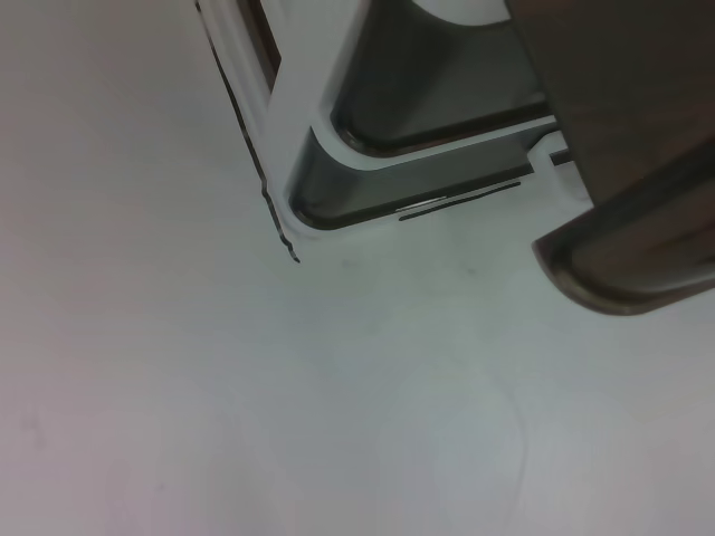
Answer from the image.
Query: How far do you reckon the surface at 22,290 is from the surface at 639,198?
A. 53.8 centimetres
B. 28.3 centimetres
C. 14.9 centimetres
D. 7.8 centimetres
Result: B
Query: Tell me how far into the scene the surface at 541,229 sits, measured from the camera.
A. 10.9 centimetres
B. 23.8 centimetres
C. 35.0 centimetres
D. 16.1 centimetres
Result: C
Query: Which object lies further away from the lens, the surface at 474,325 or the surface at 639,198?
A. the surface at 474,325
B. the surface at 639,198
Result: A
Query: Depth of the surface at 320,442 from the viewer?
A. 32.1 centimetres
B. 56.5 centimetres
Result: A
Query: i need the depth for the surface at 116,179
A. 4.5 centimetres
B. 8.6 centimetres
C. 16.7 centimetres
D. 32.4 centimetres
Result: D
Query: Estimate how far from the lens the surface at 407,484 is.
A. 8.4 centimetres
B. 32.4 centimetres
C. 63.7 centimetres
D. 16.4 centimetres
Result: B
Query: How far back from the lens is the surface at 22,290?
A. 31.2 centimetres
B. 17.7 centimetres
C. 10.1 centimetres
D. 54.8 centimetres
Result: A
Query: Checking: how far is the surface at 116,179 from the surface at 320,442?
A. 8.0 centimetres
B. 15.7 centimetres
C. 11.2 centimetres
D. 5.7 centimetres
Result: B
